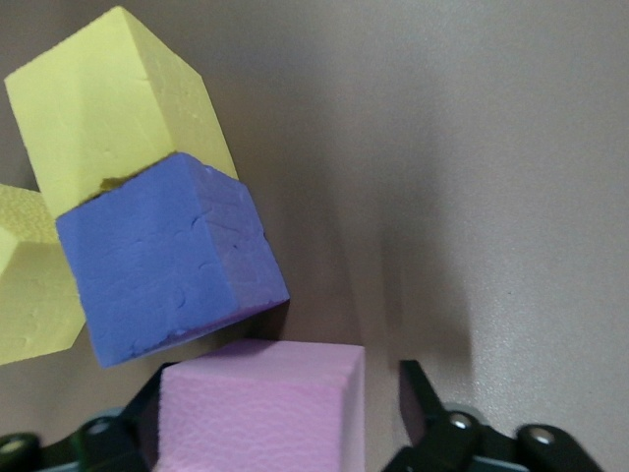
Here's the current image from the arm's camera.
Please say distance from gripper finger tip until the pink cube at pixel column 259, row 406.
It's 50 millimetres.
